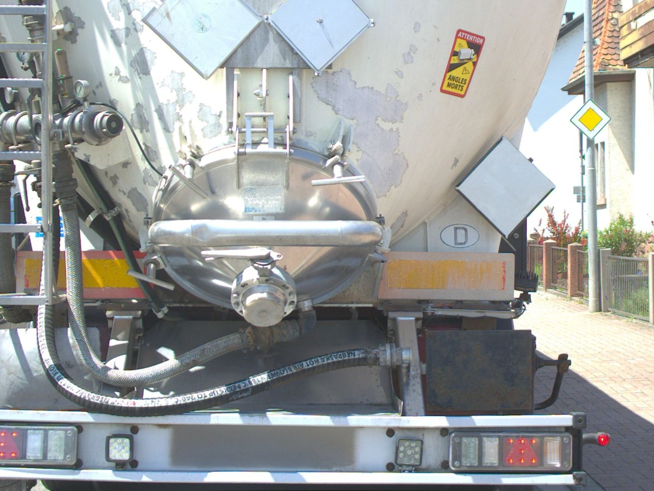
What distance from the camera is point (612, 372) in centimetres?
1266

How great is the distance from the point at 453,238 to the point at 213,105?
1334 mm

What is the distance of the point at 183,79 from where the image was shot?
16.7ft

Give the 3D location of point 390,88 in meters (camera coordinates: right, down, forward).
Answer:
(0.23, -0.57, 5.17)

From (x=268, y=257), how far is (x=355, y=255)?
1.00 ft

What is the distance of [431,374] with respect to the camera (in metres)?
5.56

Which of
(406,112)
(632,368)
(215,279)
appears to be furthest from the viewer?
(632,368)

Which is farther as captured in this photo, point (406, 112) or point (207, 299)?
point (207, 299)

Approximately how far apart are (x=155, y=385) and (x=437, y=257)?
1.35 metres

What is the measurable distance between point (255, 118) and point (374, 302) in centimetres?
106

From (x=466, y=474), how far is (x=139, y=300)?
5.14ft

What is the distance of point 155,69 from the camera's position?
5.13 m

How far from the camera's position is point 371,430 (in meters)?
5.09

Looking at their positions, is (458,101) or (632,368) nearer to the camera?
(458,101)

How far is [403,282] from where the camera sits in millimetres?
5678

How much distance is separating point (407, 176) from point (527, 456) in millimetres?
1120

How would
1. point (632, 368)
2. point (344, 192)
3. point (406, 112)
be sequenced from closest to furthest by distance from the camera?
point (344, 192) → point (406, 112) → point (632, 368)

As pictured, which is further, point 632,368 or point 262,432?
point 632,368

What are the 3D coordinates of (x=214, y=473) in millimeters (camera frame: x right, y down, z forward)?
(-415, 836, 5176)

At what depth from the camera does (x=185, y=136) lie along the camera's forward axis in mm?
5085

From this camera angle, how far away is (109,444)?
5080 millimetres

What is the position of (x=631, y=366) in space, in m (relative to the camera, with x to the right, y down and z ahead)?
(2.83, 1.12, 13.06)

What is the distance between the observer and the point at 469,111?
5437mm
